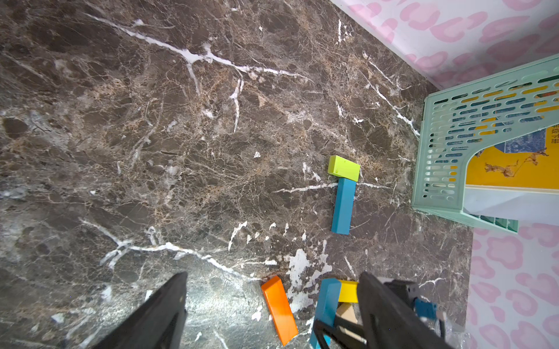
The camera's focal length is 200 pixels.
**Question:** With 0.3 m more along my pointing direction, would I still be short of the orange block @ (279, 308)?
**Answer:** Nope

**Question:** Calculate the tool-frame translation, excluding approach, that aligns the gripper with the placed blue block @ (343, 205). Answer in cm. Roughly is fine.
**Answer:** Right by 12 cm, down by 11 cm

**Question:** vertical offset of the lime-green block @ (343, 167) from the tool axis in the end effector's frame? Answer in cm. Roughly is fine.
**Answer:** Down by 5 cm

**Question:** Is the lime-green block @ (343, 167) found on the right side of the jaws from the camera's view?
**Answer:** Yep

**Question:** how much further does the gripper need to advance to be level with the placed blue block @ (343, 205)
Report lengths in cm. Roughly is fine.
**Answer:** 22 cm

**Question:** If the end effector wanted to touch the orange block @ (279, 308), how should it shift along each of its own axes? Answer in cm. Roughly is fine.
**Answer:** Right by 1 cm, down by 21 cm, forward by 11 cm

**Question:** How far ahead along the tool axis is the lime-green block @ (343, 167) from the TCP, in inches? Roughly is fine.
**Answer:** 10 in

